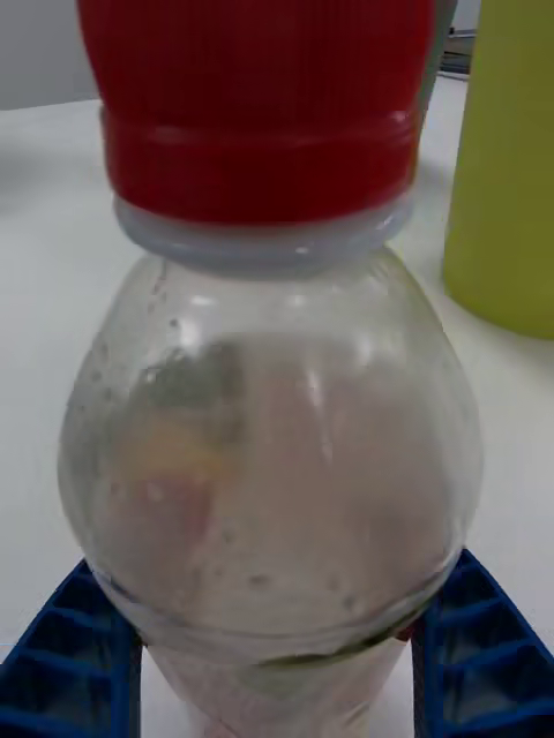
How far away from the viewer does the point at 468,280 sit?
1.100 ft

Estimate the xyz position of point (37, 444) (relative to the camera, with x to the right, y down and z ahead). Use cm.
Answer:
(-12.4, 3.8, 23.8)

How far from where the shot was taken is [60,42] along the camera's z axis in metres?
0.852

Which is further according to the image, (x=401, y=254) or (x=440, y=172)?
(x=440, y=172)

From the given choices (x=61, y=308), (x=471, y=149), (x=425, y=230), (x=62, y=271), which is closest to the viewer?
(x=471, y=149)

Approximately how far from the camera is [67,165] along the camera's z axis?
59.1cm

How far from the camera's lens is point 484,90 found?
0.879 ft

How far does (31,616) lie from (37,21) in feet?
3.356

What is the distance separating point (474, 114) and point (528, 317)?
0.137 m

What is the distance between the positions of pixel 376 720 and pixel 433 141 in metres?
0.720

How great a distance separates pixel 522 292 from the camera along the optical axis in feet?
0.990

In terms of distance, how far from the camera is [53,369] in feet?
0.931

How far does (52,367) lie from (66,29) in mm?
886

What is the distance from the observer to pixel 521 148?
258 millimetres

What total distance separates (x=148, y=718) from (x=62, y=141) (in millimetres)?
748

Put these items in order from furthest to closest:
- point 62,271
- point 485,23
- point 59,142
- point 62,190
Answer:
1. point 59,142
2. point 62,190
3. point 62,271
4. point 485,23

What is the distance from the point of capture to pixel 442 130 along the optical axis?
0.708m

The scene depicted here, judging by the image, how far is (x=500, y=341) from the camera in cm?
31.5

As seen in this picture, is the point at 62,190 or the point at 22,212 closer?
the point at 22,212

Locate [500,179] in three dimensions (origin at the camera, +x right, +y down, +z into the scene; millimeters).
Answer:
(141, -120, 278)

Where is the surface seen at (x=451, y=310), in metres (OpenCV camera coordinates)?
(0.137, -0.047, 0.345)

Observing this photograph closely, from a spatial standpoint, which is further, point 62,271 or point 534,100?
point 62,271
